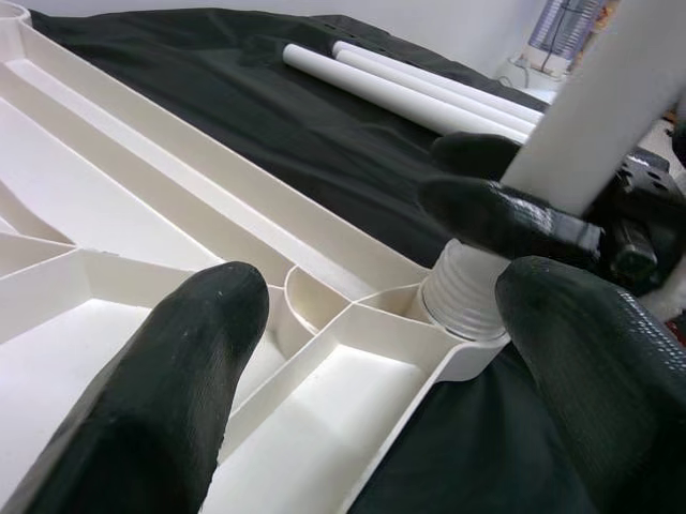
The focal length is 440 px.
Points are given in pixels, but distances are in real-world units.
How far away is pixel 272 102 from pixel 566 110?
352mm

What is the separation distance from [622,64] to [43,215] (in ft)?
0.92

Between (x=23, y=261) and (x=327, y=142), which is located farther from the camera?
(x=327, y=142)

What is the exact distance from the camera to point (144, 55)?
1.514ft

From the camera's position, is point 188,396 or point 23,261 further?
point 23,261

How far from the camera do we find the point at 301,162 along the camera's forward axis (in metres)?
0.37

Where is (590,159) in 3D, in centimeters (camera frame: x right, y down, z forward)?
(8.5, -3.4, 15.4)

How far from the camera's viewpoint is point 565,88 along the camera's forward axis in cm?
15.8

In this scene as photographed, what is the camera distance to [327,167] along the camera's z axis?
37.2 cm

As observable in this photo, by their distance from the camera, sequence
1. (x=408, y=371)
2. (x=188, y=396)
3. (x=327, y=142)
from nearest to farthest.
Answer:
(x=188, y=396), (x=408, y=371), (x=327, y=142)

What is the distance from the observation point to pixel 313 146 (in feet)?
1.30

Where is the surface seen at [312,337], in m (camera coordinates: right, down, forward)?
(-0.016, 0.038, 0.203)

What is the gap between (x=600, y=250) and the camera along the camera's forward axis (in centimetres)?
16.1

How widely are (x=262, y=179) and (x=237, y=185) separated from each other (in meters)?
0.02

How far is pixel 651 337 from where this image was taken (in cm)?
6.3

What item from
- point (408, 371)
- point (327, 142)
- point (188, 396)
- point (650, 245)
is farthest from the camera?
point (327, 142)

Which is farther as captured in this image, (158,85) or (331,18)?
(331,18)

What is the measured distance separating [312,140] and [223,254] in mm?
192

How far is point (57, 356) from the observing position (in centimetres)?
18.0

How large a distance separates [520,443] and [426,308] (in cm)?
7.5

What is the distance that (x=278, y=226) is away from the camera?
29.0 centimetres

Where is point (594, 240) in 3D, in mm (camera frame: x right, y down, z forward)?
(89, -6, 159)

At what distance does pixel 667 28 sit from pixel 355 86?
0.42 metres
